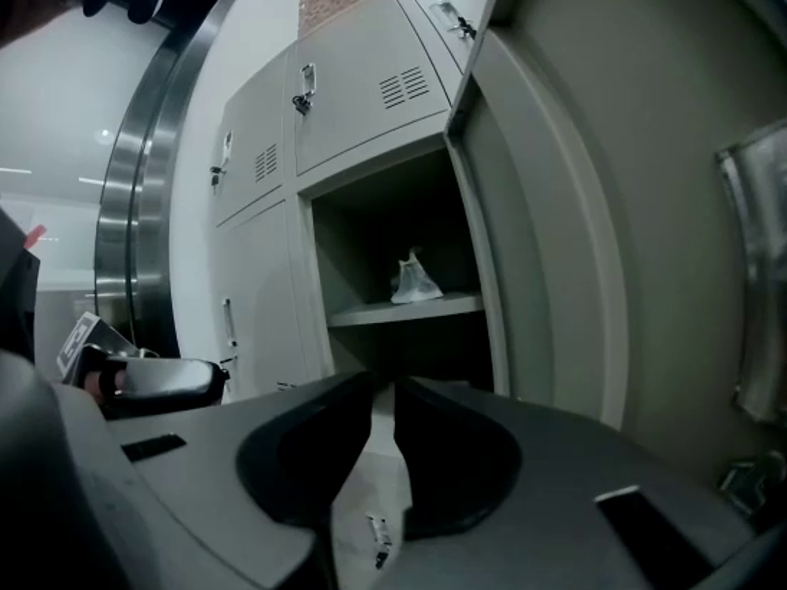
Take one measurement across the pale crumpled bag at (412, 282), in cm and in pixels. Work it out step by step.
Actual size ≈ 7.5 cm
Endpoints: (393, 295), (426, 273)
Size in the image = √((426 - 393)² + (295 - 273)²) = 40 px
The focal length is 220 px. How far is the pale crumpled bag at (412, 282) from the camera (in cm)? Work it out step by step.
Distance = focal length × actual size / size in the image = 220 × 7.5 / 40 = 41.2 cm
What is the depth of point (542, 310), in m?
0.149
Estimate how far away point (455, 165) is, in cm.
23.6
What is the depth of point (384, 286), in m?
0.672
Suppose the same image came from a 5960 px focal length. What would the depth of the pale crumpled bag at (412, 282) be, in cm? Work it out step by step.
Distance = focal length × actual size / size in the image = 5960 × 7.5 / 40 = 1117.5 cm
